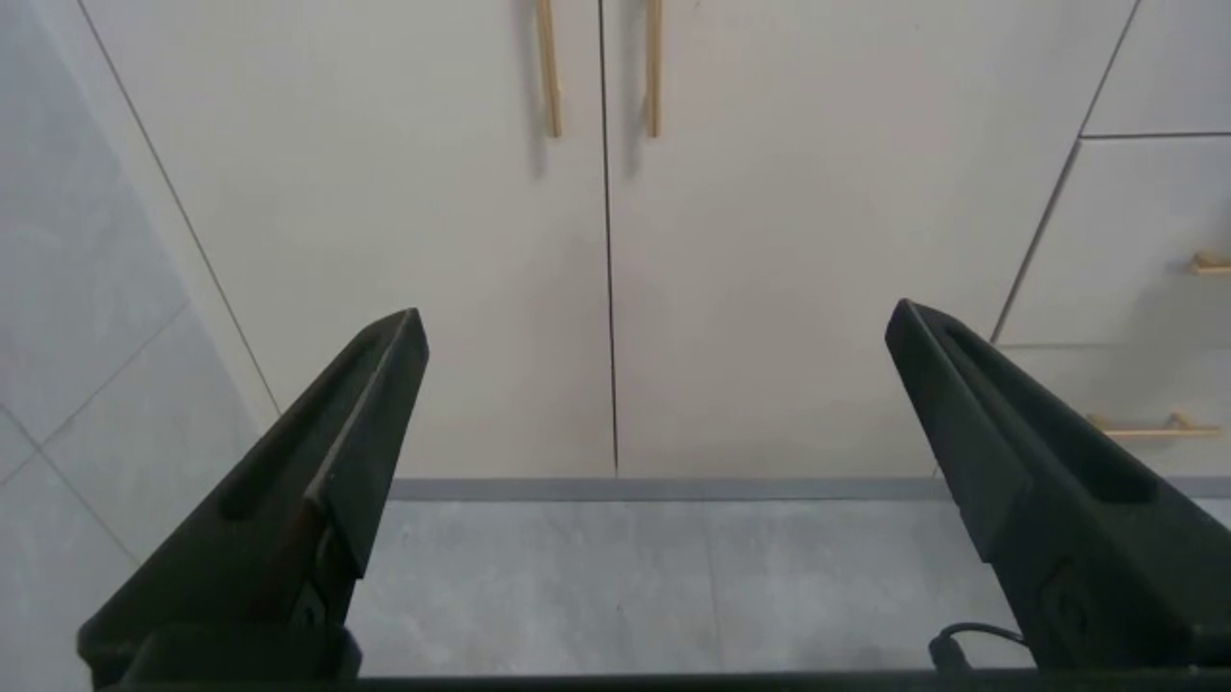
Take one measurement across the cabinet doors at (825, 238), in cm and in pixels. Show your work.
Real span: about 39.0 cm
Opposite edges: (614, 238), (1030, 238)
Span in the image = 1030 - 614 = 416 px
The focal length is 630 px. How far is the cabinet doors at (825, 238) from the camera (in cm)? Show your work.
Distance = focal length * real span / span in the image = 630 * 39.0 / 416 = 59.1 cm
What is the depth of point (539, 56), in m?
0.492
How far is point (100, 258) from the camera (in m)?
0.538
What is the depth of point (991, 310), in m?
0.634
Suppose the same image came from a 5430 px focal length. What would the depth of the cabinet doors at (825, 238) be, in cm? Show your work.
Distance = focal length * real span / span in the image = 5430 * 39.0 / 416 = 509.1 cm
